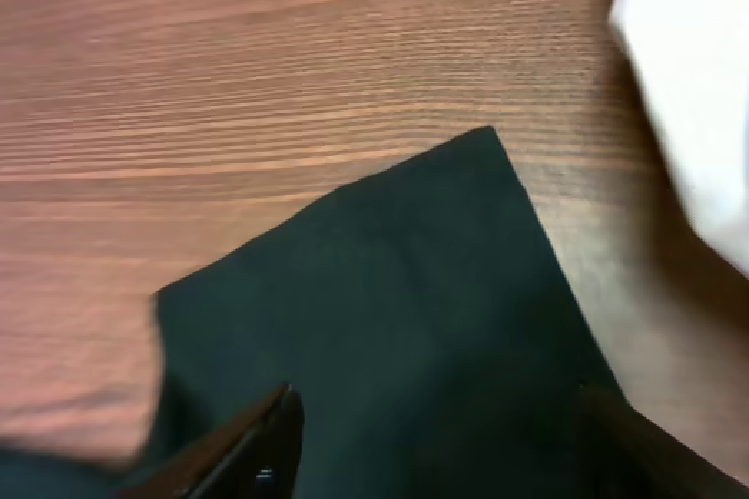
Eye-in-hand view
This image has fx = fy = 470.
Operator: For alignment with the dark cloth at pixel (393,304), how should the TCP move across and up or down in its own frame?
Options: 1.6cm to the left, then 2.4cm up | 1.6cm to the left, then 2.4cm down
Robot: 1.6cm to the left, then 2.4cm down
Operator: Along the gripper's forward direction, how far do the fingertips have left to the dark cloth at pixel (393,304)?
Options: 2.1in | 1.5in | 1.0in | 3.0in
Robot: 3.0in
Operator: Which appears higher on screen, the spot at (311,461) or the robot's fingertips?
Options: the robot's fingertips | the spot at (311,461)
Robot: the robot's fingertips
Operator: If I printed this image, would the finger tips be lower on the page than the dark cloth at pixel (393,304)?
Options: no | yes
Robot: yes
